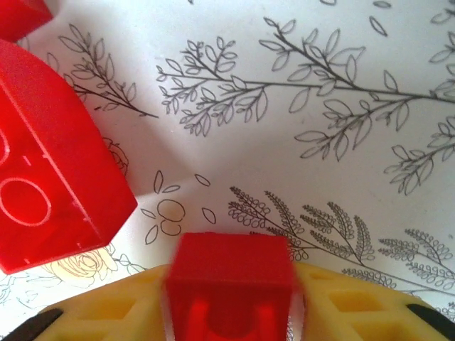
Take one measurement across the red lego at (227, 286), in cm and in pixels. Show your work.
True size ≈ 3.4 cm
Edges: (164, 286), (297, 286)
Apparent size = 297 − 164 = 133 px
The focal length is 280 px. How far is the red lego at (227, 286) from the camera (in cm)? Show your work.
Distance = focal length × true size / apparent size = 280 × 3.4 / 133 = 7.2 cm
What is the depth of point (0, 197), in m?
0.063
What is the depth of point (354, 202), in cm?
8.1
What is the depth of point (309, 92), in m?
0.071
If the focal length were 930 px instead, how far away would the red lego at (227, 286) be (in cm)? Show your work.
Distance = focal length × true size / apparent size = 930 × 3.4 / 133 = 23.8 cm
